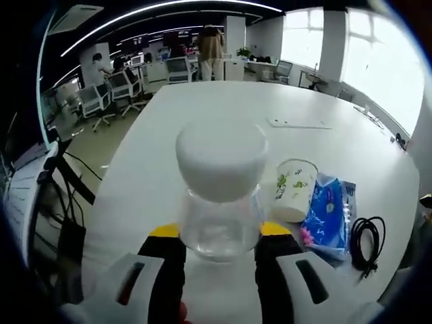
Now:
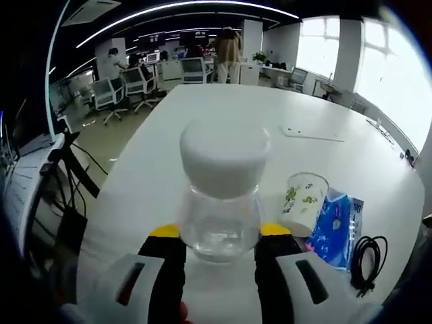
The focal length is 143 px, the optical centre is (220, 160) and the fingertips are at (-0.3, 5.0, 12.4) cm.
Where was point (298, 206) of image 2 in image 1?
[289, 192]
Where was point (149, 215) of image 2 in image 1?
[146, 215]
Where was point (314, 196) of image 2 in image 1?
[304, 180]
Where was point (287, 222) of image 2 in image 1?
[280, 208]
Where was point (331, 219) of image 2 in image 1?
[324, 203]
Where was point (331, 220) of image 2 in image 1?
[324, 204]
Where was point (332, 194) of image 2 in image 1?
[322, 179]
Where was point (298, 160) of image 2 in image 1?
[286, 149]
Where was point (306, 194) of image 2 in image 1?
[296, 180]
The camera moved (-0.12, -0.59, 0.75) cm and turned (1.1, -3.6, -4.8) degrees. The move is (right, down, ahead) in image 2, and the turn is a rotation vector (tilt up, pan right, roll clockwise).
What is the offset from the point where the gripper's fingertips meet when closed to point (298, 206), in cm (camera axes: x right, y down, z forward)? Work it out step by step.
In image 1: (289, 192)
Lens distortion: too large to triangulate
Depth ≈ 15.3 cm
Right of the camera ≈ 9.7 cm
Down from the camera ≈ 5.8 cm
From the fingertips = (right, down, depth) - fingertips = (9.7, 5.8, 15.3) - (-0.3, 5.0, 12.4) = (10.0, 0.8, 2.9) cm
Would the fingertips close on that exact spot? no
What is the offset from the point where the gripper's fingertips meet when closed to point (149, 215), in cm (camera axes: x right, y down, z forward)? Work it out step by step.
In image 1: (146, 215)
Lens distortion: too large to triangulate
Depth ≈ 19.2 cm
Right of the camera ≈ -11.1 cm
Down from the camera ≈ 8.6 cm
From the fingertips = (right, down, depth) - fingertips = (-11.1, 8.6, 19.2) - (-0.3, 5.0, 12.4) = (-10.8, 3.6, 6.8) cm
Would the fingertips close on that exact spot? no
